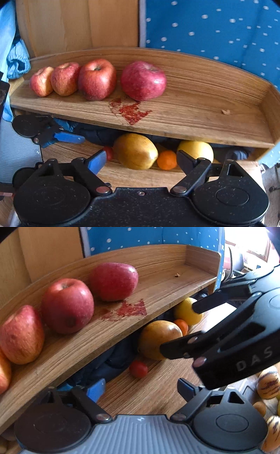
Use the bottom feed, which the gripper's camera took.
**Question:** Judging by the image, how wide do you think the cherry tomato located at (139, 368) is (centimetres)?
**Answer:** 2.6 cm

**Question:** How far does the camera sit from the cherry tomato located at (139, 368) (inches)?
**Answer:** 6.7 in

